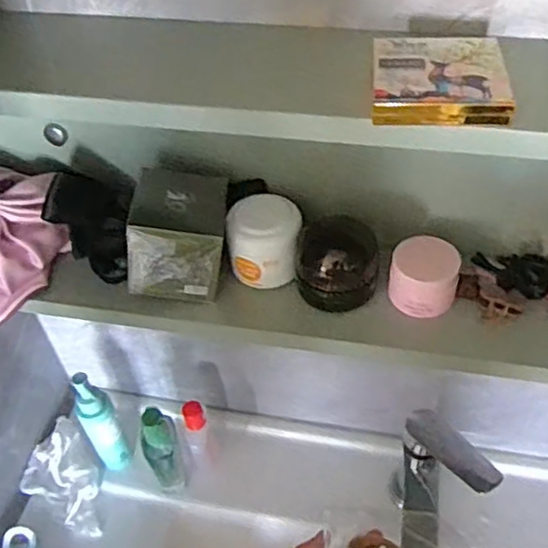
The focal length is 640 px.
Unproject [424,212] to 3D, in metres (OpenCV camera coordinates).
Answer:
(0.120, -0.049, 0.510)

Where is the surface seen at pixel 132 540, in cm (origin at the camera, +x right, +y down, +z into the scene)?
(-16.1, 30.4, 72.8)

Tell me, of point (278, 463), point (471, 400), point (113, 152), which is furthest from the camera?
point (278, 463)

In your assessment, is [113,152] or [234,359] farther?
[234,359]

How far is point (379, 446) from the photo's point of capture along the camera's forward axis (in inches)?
29.40

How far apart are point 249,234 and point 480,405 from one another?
36.9 centimetres

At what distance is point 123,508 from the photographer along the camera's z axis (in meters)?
0.75

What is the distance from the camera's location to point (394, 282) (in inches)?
18.82

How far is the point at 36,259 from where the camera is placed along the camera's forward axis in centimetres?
52.0

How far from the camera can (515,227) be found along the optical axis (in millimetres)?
505

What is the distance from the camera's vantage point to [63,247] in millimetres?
541

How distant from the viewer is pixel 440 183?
1.644ft

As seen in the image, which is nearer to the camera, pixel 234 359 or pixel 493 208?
pixel 493 208

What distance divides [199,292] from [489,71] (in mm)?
258

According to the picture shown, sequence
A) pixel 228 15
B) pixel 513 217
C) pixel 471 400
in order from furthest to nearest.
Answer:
pixel 471 400 > pixel 513 217 > pixel 228 15

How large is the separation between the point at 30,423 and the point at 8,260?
0.34 metres

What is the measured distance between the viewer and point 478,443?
0.72m

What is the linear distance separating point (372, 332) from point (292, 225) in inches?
4.27

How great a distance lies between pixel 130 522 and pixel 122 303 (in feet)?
1.09

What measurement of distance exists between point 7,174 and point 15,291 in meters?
0.10

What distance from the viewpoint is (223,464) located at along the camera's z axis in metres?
0.78

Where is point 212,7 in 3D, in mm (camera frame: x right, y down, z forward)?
(-41, -179, 444)
